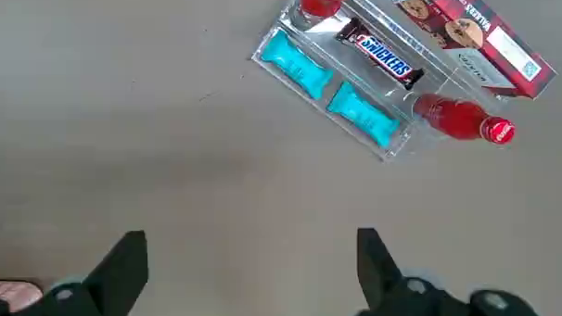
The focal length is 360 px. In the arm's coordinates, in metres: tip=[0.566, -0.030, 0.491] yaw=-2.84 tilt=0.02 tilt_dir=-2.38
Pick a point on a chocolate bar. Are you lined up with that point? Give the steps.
Chocolate bar: pixel (380, 58)
Where the gripper would land: (265, 108)
Offset right in the picture ≈ 0.174 m
Offset up in the picture ≈ 0.084 m
Picture right, in the arm's axes = (cos(yaw), sin(yaw)) = (cos(-2.84), sin(-2.84)) = (-0.955, -0.297)
Picture up, in the arm's axes = (-sin(yaw), cos(yaw)) = (0.297, -0.955)
Move = offset right × picture right + offset up × picture up = 0.174 × (-0.955, -0.297) + 0.084 × (0.297, -0.955) = (-0.141, -0.132) m
New position = tip + move = (0.566, -0.030) + (-0.141, -0.132) = (0.425, -0.162) m
Distance to move = √((-0.141)² + (-0.132)²) = 0.193 m
Lined up (within 0.02 m)? 0.193 ≥ 0.02, so no
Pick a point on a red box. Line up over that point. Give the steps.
Red box: pixel (458, 11)
Where the gripper would land: (265, 108)
Offset right in the picture ≈ 0.216 m
Offset up in the picture ≈ 0.133 m
Picture right, in the arm's axes = (cos(yaw), sin(yaw)) = (cos(-2.84), sin(-2.84)) = (-0.955, -0.297)
Picture up, in the arm's axes = (-sin(yaw), cos(yaw)) = (0.297, -0.955)
Move = offset right × picture right + offset up × picture up = 0.216 × (-0.955, -0.297) + 0.133 × (0.297, -0.955) = (-0.167, -0.191) m
New position = tip + move = (0.566, -0.030) + (-0.167, -0.191) = (0.399, -0.221) m
Distance to move = √((-0.167)² + (-0.191)²) = 0.254 m
Lined up before moving (within 0.02 m)? 0.254 ≥ 0.02, so no
